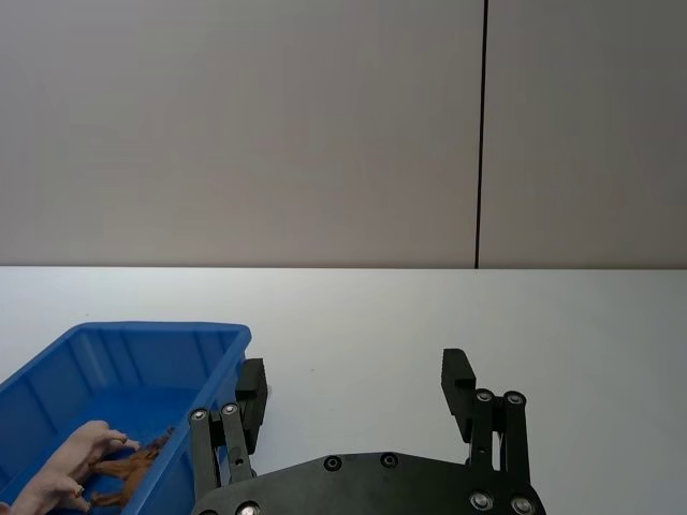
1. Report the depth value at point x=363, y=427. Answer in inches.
About 13.7 inches.
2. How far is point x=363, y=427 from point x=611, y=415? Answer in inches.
About 7.8 inches.
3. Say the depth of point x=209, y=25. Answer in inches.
About 19.9 inches.
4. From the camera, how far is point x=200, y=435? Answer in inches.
About 5.5 inches.
